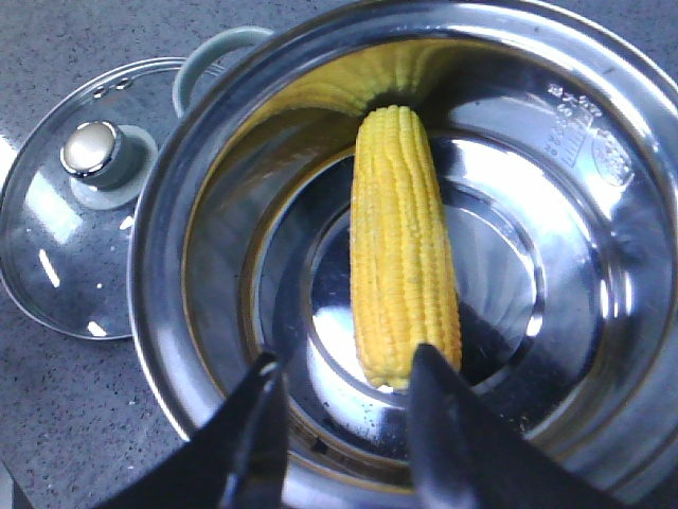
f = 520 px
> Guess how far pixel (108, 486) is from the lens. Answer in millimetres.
Looks like 319 millimetres.
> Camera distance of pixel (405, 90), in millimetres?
282 millimetres or so.
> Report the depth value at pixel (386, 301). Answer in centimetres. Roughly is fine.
Maybe 23 centimetres.
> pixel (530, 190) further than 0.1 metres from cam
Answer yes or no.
yes
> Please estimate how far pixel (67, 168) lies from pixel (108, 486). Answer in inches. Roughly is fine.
My estimate is 8 inches.
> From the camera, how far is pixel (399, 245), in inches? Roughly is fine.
It's 9 inches away.
